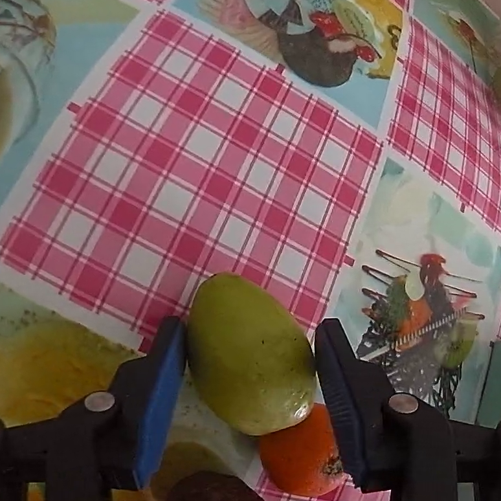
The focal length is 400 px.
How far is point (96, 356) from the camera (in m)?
0.12
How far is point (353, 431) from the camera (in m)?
0.07
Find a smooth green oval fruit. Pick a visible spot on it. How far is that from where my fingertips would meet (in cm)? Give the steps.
Where the fingertips would meet: at (245, 325), depth ≈ 13.1 cm
Smooth green oval fruit: at (252, 364), depth ≈ 10.2 cm
Forward = object depth − fingertip depth = 10.2 − 13.1 = -2.9 cm
Right of the fingertips ≈ 0.2 cm
Down from the fingertips ≈ 0.3 cm
Straight-line distance = √(forward² + right² + down²) = √((-2.9)² + 0.2² + 0.3²) = 2.9 cm
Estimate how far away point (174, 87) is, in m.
0.15
